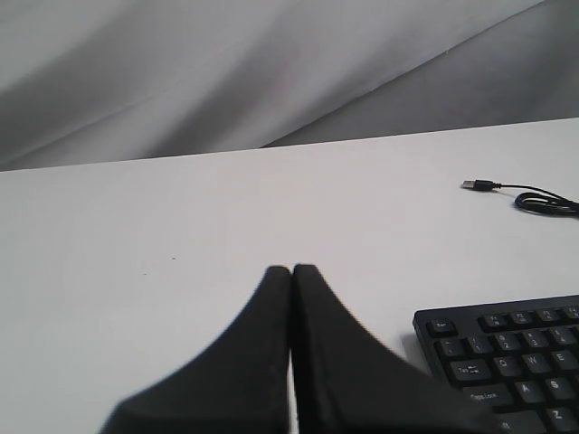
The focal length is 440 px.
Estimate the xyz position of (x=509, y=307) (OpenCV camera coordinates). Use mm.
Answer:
(171, 86, 347)

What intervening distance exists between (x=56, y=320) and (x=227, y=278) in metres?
0.140

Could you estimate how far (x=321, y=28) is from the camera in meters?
0.779

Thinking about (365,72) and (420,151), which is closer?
(420,151)

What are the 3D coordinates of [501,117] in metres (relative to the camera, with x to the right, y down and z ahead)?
(0.458, -0.171, 0.963)

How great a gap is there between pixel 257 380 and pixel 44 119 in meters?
0.778

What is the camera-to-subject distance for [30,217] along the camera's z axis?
486mm

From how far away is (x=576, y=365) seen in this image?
314 millimetres

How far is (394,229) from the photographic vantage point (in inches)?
18.70

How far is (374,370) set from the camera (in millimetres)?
67

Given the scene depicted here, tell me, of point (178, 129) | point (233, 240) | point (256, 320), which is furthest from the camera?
point (178, 129)

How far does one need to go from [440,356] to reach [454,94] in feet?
2.393

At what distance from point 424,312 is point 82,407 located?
248 mm

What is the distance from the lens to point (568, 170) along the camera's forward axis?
23.41 inches

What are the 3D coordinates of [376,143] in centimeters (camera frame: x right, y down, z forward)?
(13.0, -7.8, 64.8)

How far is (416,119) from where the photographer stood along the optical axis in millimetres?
937

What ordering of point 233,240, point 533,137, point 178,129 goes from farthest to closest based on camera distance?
point 178,129, point 533,137, point 233,240

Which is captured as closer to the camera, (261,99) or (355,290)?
(355,290)

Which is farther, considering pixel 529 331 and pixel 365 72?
pixel 365 72

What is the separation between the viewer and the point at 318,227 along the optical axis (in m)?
0.479

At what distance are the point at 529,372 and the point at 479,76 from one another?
0.736 m

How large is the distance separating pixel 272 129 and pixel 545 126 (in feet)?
1.521

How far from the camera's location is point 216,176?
568 mm
